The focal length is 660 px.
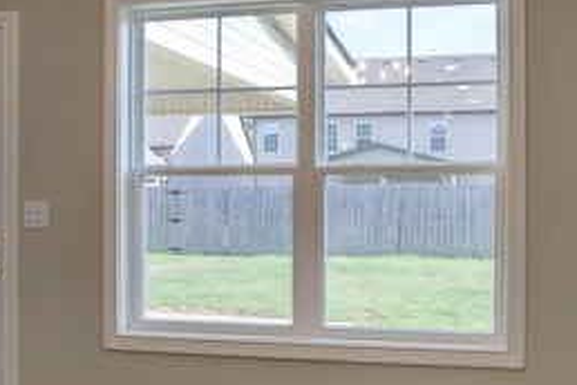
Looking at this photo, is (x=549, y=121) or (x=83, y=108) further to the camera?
(x=83, y=108)

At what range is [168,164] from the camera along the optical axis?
3.34 meters

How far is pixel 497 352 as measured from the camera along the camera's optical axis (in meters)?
2.73

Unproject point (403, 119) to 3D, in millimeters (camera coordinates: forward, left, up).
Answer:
(2937, -530, 330)

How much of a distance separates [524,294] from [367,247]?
731 mm

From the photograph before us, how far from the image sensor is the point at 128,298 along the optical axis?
3.38 meters

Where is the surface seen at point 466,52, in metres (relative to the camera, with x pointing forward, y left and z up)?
(2.85, -0.80, 0.62)

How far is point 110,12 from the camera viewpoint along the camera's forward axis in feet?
10.9

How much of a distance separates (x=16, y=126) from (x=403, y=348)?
2173 millimetres

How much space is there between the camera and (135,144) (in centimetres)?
340

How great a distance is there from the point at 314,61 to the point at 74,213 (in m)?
1.39

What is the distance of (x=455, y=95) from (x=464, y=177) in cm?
37

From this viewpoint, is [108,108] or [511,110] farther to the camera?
[108,108]

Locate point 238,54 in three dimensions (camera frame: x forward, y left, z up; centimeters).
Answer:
(321, 22, 66)

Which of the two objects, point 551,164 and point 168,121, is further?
point 168,121

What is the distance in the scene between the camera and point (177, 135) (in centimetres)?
334

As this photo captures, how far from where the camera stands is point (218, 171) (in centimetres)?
323

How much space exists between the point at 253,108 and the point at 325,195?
0.54m

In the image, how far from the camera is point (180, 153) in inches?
131

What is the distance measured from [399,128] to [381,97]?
17cm

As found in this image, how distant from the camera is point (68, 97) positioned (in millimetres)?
3402
